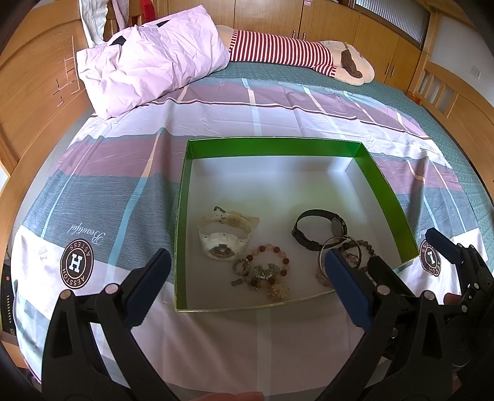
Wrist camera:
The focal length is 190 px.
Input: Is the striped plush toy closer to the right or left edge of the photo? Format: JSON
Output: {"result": "right"}
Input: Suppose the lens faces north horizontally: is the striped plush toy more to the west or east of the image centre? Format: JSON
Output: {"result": "east"}
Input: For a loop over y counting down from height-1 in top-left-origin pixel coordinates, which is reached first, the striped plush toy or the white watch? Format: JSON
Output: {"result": "the white watch"}
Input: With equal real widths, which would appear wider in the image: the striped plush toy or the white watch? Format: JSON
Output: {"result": "the white watch"}
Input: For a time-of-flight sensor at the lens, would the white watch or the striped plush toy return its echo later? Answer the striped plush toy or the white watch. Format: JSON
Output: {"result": "the striped plush toy"}
